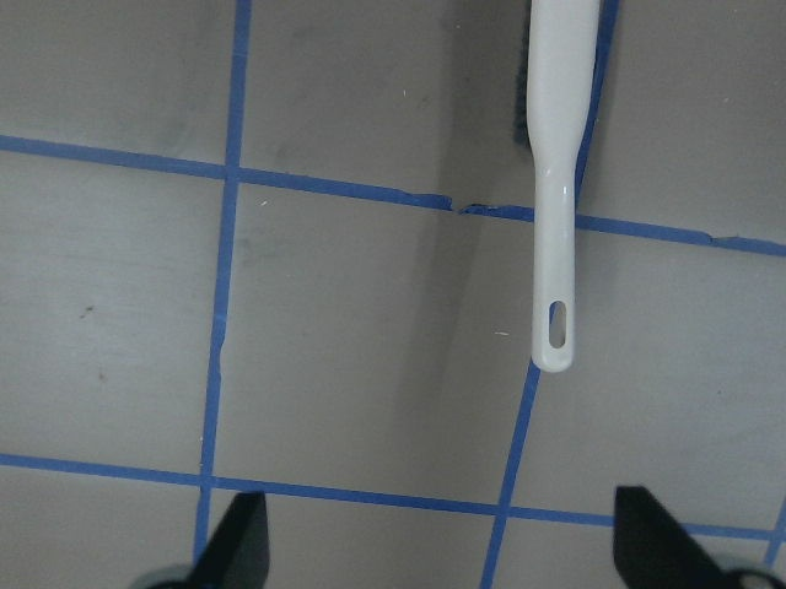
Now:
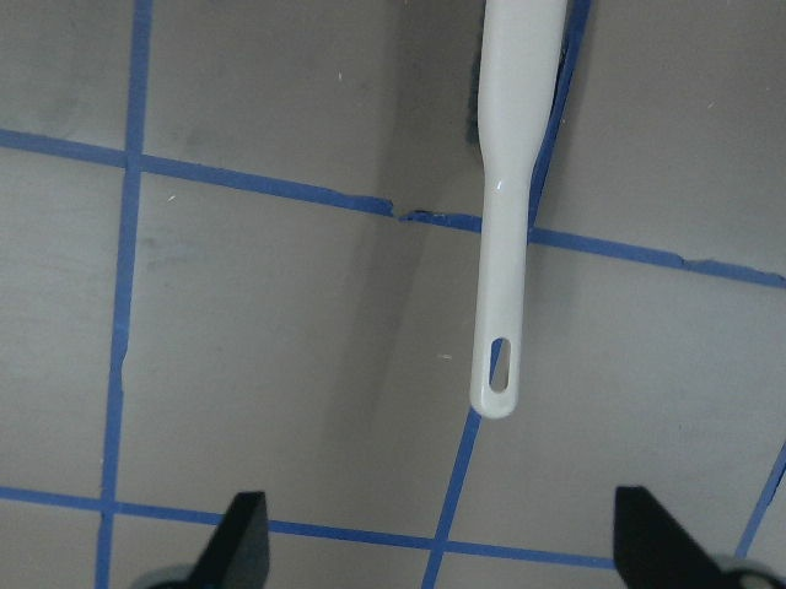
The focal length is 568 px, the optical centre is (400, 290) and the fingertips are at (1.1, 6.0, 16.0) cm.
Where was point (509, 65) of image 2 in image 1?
[552, 71]
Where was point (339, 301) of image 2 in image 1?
[407, 287]
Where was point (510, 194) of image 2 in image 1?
[558, 180]
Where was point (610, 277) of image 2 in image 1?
[647, 256]
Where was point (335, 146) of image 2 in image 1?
[402, 152]
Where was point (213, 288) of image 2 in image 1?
[298, 281]
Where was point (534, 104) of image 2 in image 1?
[575, 103]
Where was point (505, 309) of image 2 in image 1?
[560, 277]
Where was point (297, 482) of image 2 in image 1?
[373, 455]
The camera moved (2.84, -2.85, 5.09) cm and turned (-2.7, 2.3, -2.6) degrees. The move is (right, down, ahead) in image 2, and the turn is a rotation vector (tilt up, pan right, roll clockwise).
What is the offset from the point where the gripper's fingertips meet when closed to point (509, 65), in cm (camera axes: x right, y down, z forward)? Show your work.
Match in image 1: (552, 71)
Lens distortion: small
Corrected for the turn = (552, 71) rotated by (2.7, -2.3, 2.6) degrees = (541, 49)
Disparity in x = 541 - 509 = 32 px
Pixels from centre = 541 - 400 = 141 px
Depth = (focal length * move right - pixels from centre * move ahead) / disparity = (568 * 2.84 - 141 * 5.09) / 32 = (1613.12 - 717.69) / 32 = 895.43 / 32 = 28.0 cm
Right of the camera = (x - centre x) * depth / focal length = (509 - 400) * 28.0 / 568 = 5.4 cm
Down from the camera = (y - centre y) * depth / focal length = (65 - 290) * 28.0 / 568 = -11.1 cm
From the fingertips = (right, down, depth) - fingertips = (5.4, -11.1, 28.0) - (1.1, 6.0, 16.0) = (4.3, -17.1, 12.0) cm
Between the fingers? no
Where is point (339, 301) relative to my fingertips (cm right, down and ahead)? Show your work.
Match in image 1: (407, 287)
Lens distortion: small
Corrected for the turn = (407, 287) rotated by (2.7, -2.3, 2.6) degrees = (385, 260)
Disparity in x = 385 - 339 = 46 px
Pixels from centre = 385 - 400 = -15 px
Depth = (focal length * move right - pixels from centre * move ahead) / disparity = (568 * 2.84 - (-15) * 5.09) / 46 = (1613.12 - (-76.35)) / 46 = 1689.47 / 46 = 36.7 cm
Right of the camera = (x - centre x) * depth / focal length = (339 - 400) * 36.7 / 568 = -3.9 cm
Down from the camera = (y - centre y) * depth / focal length = (301 - 290) * 36.7 / 568 = 0.7 cm
From the fingertips = (right, down, depth) - fingertips = (-3.9, 0.7, 36.7) - (1.1, 6.0, 16.0) = (-5.0, -5.3, 20.7) cm
Between the fingers? no
